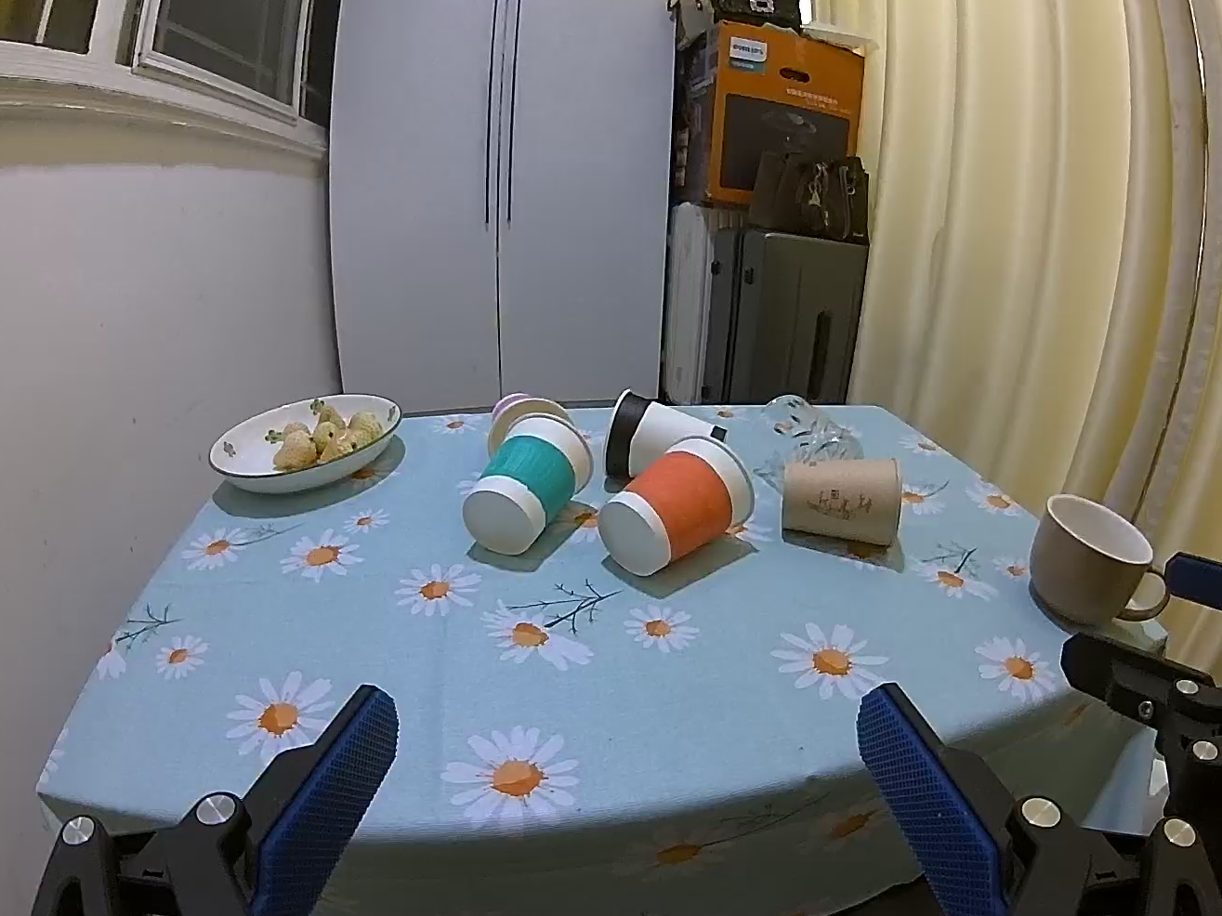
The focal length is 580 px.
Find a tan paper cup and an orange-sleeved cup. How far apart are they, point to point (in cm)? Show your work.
Tan paper cup: at (847, 499), depth ≈ 39.4 cm
Orange-sleeved cup: at (691, 494), depth ≈ 36.9 cm
Difference in the image plane ≈ 11.6 cm
Depth difference = 39.4 − 36.9 = 2.5 cm
Total distance = √(difference in the image plane² + depth difference²) = √(11.6² + 2.5²) = 11.9 cm
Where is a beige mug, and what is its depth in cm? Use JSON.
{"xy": [1089, 557], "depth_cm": 30.2}
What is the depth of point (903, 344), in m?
1.24
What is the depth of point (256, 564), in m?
0.36
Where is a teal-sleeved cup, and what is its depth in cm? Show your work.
Location: (542, 465)
Opposite edges: (493, 454), (558, 513)
Apparent size = √((558 − 493)² + (513 − 454)²) = 88 px
Actual size ≈ 6.1 cm
Distance from the camera = focal length × actual size / apparent size = 580 × 6.1 / 88 = 40.2 cm
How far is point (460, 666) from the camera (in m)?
0.30
